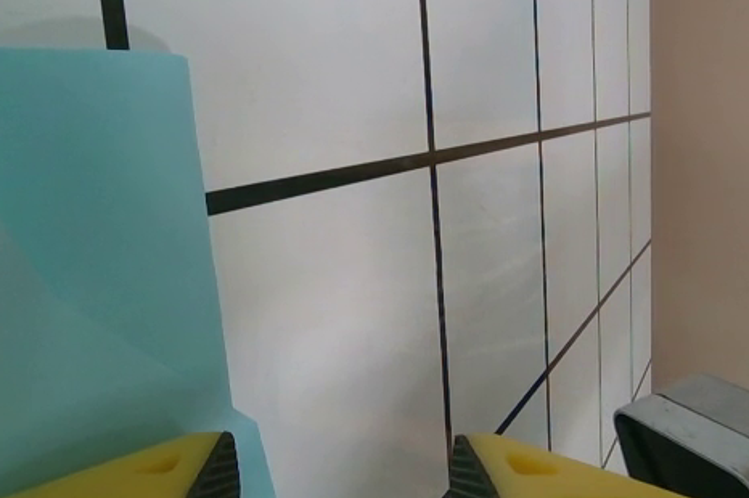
1. Left or right of the gripper: the paper @ x=0, y=323?
Easy: left.
2. Sideways move to line up with the grey metal housing @ x=740, y=452, please. Report lengths in millimeters.
Just about 66 millimeters to the right.
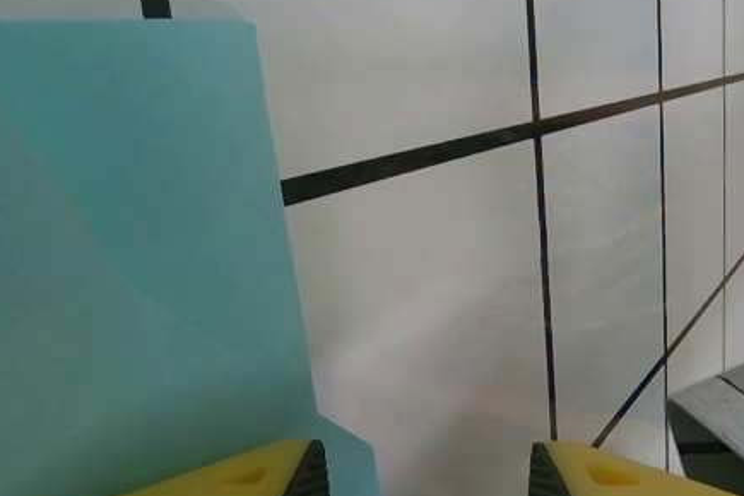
3. Left or right of the gripper: the folded turquoise paper @ x=60, y=288?
Easy: left.
